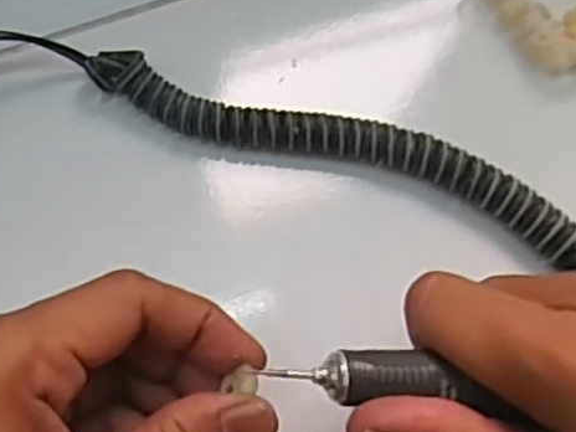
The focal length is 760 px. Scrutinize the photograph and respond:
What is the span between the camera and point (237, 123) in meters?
0.285

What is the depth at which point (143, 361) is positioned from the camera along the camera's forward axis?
0.234 m

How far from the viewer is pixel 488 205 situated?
0.960 feet

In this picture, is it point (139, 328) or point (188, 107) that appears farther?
point (188, 107)

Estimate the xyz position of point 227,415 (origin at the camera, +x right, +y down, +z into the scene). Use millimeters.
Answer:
(-18, 57, 222)

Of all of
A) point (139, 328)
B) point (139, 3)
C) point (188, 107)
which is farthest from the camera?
point (139, 3)

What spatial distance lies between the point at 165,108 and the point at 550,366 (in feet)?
0.497

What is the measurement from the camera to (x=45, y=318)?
193 millimetres

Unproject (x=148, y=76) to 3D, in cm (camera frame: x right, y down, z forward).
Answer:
(-5.4, -5.4, 28.3)

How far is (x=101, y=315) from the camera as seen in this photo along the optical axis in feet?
0.659

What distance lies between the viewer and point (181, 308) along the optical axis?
0.718 ft

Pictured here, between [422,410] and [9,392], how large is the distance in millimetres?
112

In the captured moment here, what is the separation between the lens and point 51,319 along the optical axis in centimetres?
19.3

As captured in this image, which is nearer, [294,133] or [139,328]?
[139,328]

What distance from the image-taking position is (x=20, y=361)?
18.2 cm

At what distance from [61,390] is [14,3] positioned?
18.7 cm

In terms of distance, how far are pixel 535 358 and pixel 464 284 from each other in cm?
3.2

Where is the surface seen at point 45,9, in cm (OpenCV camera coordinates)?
(-10.3, -8.8, 30.5)

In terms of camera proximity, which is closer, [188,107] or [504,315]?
[504,315]

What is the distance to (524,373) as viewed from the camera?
0.217m

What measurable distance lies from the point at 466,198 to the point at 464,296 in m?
0.070

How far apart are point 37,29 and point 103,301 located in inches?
5.90

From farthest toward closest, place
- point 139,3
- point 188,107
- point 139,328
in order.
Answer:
point 139,3, point 188,107, point 139,328
